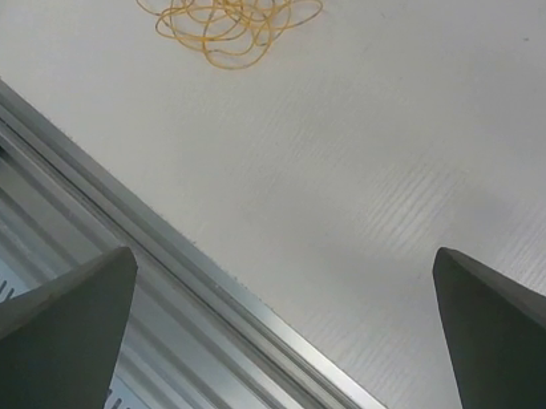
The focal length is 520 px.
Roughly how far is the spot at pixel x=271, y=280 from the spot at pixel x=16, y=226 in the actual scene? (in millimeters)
About 249 mm.
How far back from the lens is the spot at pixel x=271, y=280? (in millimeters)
About 391 mm.
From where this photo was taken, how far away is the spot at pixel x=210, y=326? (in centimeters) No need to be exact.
About 41 cm.
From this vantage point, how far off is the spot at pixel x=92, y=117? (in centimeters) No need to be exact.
About 45 cm.
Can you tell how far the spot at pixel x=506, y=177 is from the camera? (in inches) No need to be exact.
About 13 in.
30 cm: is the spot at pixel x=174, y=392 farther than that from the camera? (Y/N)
Y.
